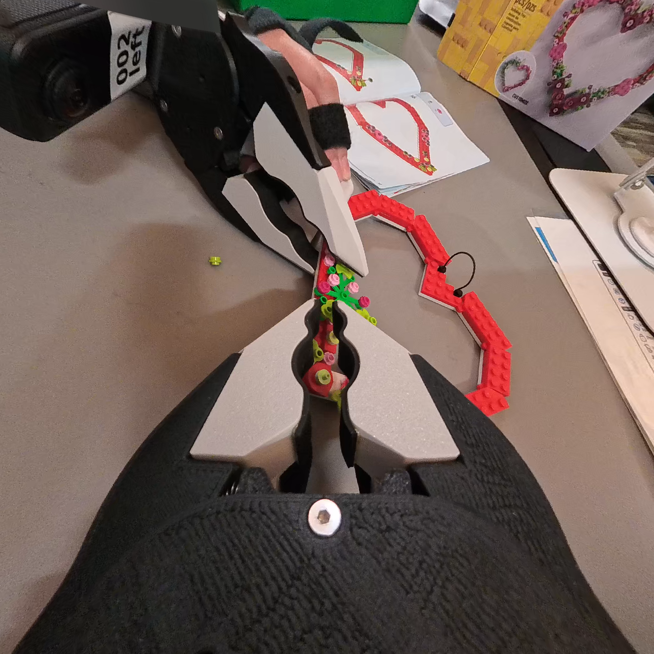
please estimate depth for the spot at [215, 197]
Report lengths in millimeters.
187 mm
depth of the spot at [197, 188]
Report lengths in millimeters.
207 mm
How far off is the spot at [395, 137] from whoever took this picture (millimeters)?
282 mm
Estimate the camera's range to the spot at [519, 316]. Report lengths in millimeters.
221 mm
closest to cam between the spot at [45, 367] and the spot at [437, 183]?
The spot at [45, 367]
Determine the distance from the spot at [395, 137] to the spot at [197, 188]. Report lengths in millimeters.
205 mm
